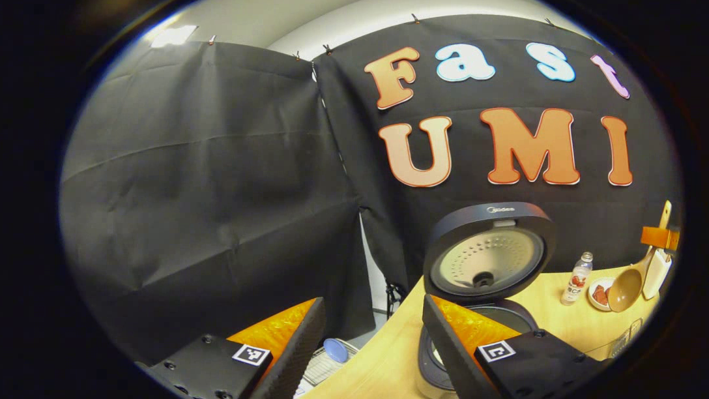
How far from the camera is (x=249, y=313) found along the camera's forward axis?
55.1 cm

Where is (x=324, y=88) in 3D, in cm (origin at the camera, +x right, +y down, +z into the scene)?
(-19.0, -74.8, 106.4)

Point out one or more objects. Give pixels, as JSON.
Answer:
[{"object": "light wooden counter", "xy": [374, 377]}, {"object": "dark round rice cooker", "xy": [437, 374]}]

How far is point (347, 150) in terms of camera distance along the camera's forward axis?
42.17 inches

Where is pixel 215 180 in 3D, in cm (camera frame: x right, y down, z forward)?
(-43.4, -7.1, 54.3)

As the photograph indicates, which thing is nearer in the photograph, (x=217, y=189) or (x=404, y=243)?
(x=217, y=189)

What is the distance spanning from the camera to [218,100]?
0.558m

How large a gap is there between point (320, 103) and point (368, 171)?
0.538 m

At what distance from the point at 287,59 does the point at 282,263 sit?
1.202m

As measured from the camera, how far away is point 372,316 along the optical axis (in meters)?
1.253

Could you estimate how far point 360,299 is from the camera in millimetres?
1178

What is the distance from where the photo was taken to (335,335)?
1.069 m

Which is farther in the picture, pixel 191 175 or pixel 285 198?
pixel 285 198

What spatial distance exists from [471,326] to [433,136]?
0.806m

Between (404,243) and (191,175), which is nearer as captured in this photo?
(191,175)

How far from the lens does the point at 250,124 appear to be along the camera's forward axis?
2.226 feet

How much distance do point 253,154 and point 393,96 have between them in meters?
0.656

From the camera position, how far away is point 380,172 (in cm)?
103.0
